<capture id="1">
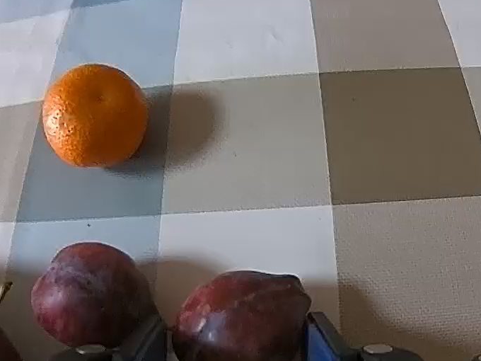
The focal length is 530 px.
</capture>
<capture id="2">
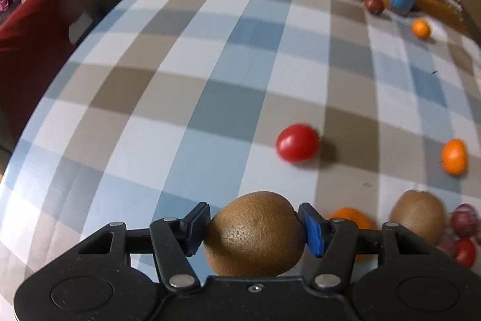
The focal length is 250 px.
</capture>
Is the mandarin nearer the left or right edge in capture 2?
right

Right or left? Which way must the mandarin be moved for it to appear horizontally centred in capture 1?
right

